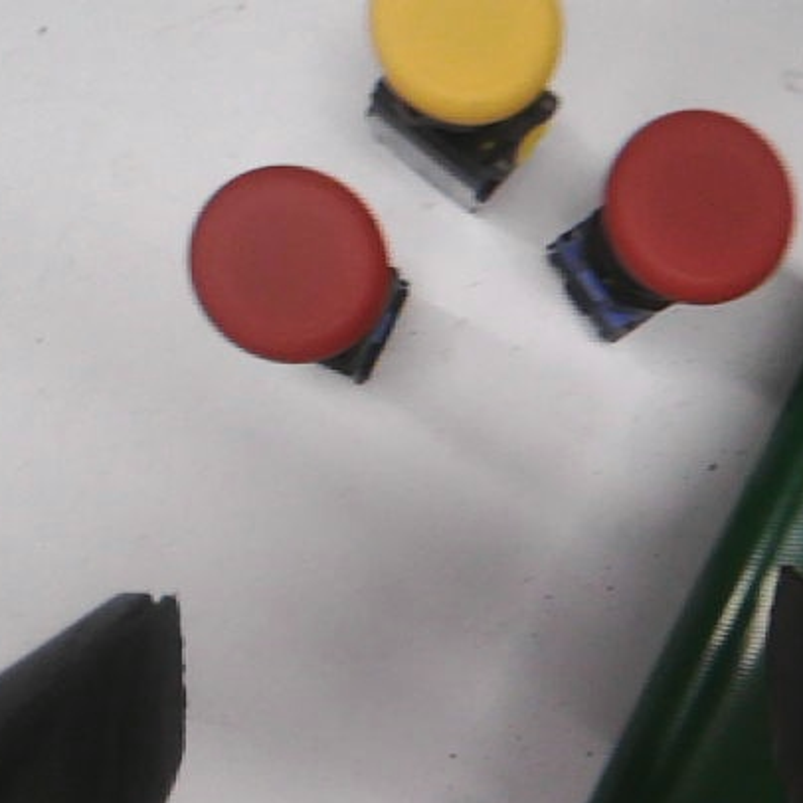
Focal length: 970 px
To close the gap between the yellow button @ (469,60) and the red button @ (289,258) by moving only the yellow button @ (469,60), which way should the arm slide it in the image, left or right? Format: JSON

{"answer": "left"}

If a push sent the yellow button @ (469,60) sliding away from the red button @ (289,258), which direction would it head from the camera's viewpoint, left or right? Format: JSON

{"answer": "right"}

